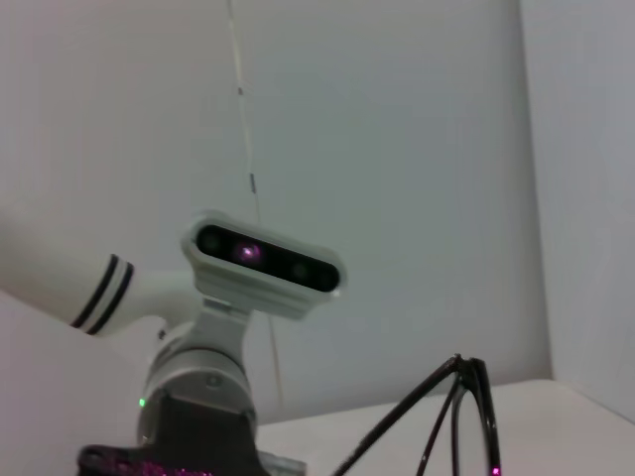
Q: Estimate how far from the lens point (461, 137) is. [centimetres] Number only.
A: 78.2
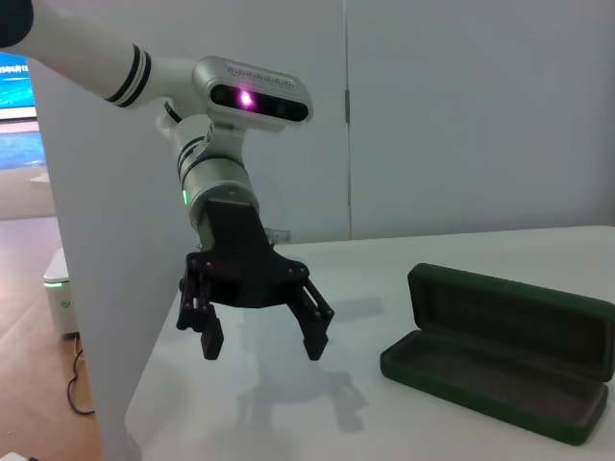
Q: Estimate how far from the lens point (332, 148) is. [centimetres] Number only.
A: 77.9
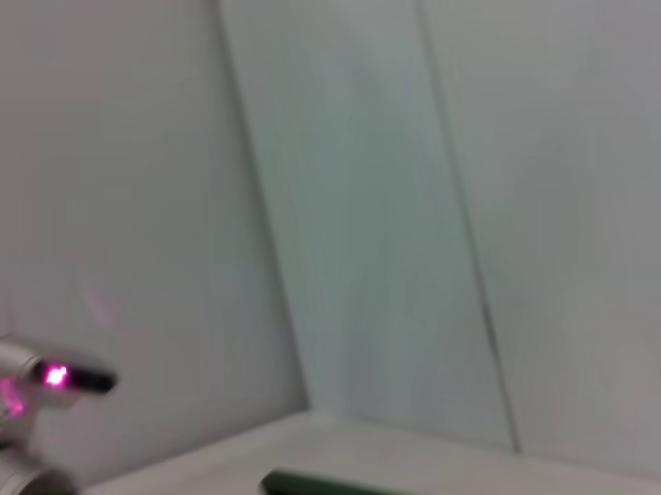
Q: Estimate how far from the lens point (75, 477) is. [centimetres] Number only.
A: 76.9
